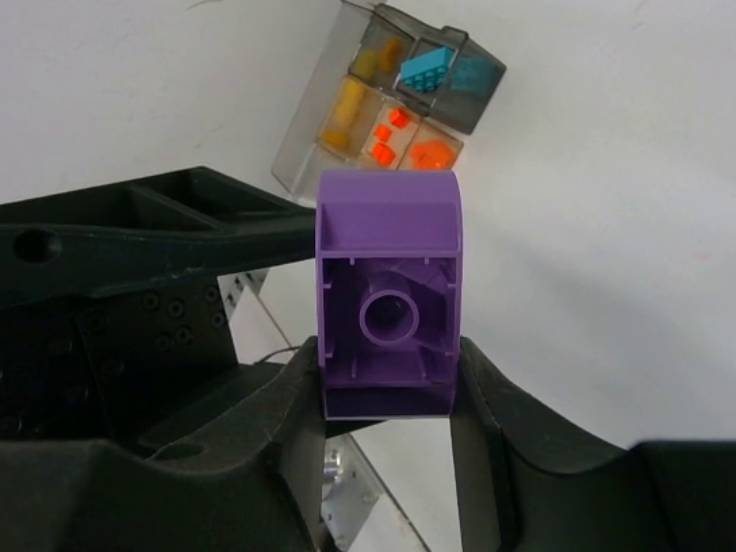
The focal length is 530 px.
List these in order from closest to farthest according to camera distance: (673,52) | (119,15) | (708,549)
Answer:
(708,549)
(673,52)
(119,15)

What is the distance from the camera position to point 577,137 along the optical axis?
0.422 m

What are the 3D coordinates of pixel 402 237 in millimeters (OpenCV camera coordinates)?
(8, -9, 118)

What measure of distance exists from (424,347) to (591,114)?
362mm

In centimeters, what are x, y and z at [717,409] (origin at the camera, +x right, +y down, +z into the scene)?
(21.7, 8.3, 31.7)

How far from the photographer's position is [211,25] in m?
0.668

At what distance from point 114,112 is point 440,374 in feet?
2.203

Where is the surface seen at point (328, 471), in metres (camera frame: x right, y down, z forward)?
(-0.042, 0.208, 0.571)

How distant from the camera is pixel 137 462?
0.041 metres

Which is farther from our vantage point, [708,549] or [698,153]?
[698,153]

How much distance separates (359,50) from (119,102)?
31.1 centimetres

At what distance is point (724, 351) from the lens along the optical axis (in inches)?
12.51

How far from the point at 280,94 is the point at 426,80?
0.287m

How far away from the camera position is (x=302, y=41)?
73.0 centimetres

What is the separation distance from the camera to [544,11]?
18.36 inches

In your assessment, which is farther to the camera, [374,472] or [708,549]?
[374,472]

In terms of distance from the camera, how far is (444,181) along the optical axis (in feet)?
0.410

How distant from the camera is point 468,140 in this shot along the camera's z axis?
51.5 cm

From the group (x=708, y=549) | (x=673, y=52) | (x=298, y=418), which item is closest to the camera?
(x=708, y=549)

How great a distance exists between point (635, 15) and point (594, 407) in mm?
303

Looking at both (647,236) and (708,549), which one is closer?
(708,549)

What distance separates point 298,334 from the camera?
68.7 centimetres

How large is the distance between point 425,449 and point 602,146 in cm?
30.7
